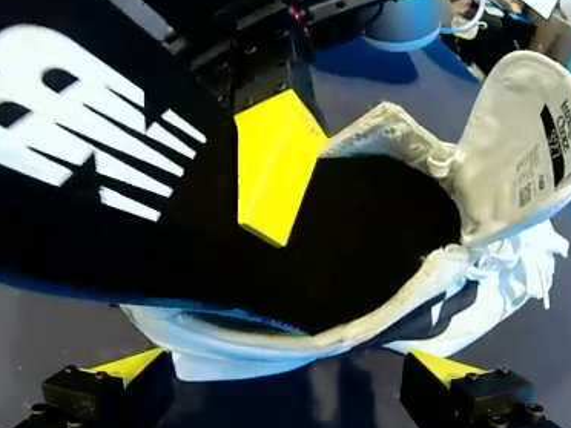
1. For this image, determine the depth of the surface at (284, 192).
The camera is 8.5 cm from the surface at (284, 192).
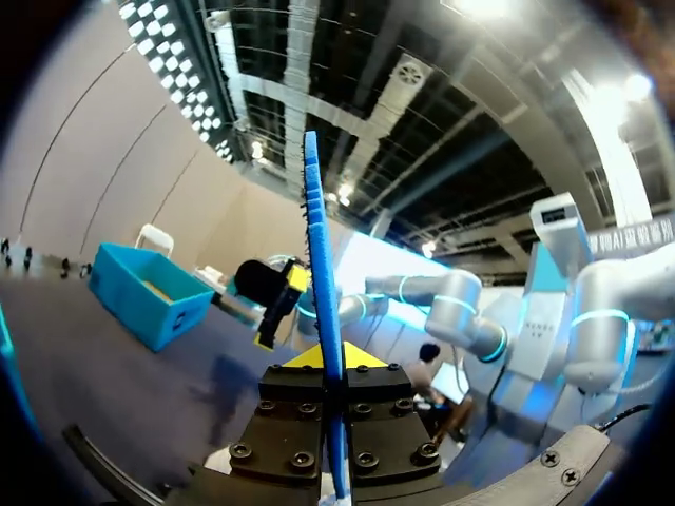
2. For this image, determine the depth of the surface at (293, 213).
The camera is 260.3 cm from the surface at (293, 213).
